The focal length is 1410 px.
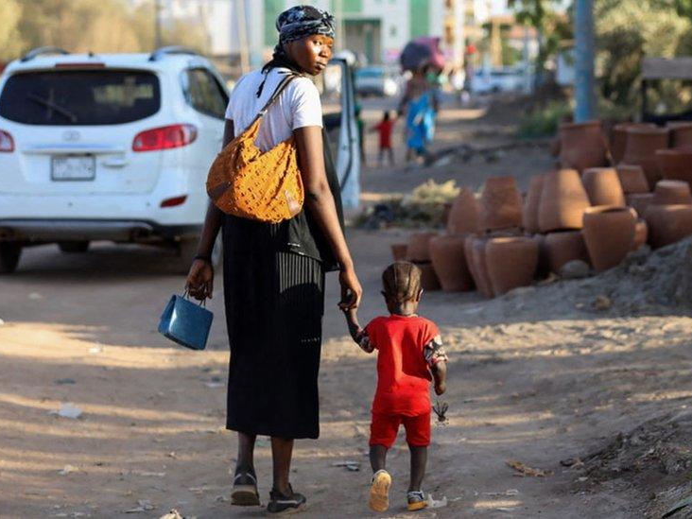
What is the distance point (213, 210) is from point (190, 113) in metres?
6.28

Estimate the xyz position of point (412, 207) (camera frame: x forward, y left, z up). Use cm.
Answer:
(1631, -77, 60)

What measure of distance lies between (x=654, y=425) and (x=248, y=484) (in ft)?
5.82

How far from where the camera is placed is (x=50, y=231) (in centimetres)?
1124

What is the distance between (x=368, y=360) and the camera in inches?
339

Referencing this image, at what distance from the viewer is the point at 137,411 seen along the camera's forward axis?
7.38 meters

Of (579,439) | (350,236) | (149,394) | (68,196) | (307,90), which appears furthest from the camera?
(350,236)

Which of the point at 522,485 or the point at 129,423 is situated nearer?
the point at 522,485

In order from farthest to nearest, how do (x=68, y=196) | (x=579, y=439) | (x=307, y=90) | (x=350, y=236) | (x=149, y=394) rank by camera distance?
(x=350, y=236) > (x=68, y=196) > (x=149, y=394) > (x=579, y=439) > (x=307, y=90)

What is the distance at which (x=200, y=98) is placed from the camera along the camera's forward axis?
40.0 feet

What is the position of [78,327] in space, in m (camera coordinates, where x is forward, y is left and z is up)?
(9.71, 1.84, -0.47)

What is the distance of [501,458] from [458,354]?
2335 mm

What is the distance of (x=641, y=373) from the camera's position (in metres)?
7.35

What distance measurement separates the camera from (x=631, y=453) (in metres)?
5.69

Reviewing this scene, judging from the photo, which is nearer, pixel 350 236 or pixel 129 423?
pixel 129 423

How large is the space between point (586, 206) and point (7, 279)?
192 inches

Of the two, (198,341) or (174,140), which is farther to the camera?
(174,140)

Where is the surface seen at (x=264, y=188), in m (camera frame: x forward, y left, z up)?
(5.09, 0.30, 0.26)

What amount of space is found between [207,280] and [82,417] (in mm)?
1987

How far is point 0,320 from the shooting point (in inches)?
384

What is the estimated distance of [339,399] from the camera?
7.67 metres

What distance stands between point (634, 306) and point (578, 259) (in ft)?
4.68

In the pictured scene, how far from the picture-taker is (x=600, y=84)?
3515cm
